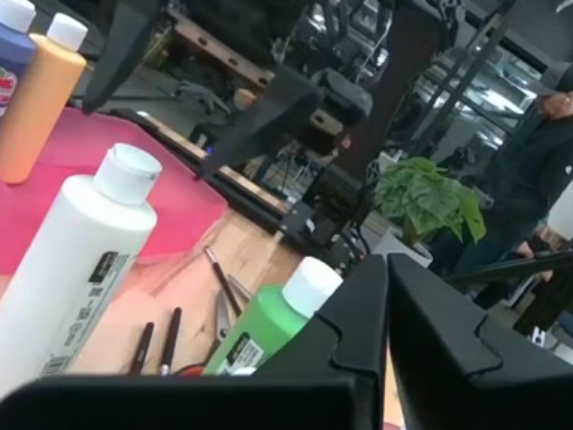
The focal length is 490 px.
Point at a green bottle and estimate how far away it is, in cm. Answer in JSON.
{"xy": [266, 326], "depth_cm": 24.9}
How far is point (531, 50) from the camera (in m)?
4.546
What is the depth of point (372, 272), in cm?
9.4
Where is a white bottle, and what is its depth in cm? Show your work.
Location: (63, 279)
Edge pixels: (21, 261), (105, 309)
Size in pixels = √((105 − 21)² + (309 − 261)²) = 97 px
True size ≈ 4.8 cm
Depth = focal length × true size ÷ size in pixels = 490 × 4.8 ÷ 97 = 24.2 cm
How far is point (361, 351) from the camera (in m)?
0.063
